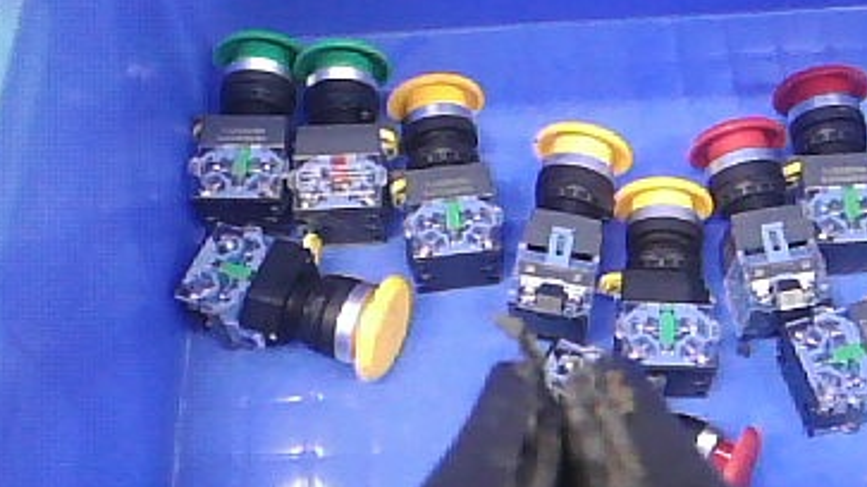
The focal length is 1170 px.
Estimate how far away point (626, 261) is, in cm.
42.3
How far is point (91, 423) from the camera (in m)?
0.34
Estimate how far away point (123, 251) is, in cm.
36.8
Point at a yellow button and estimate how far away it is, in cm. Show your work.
Location: (390, 309)
Edge pixels: (364, 380), (399, 276)
Size in pixels = √((399 - 364)² + (380 - 276)²) = 110 px
Physical size ≈ 3.7 cm
Distance from the camera = focal length · physical size / size in pixels = 1170 · 3.7 / 110 = 39.4 cm
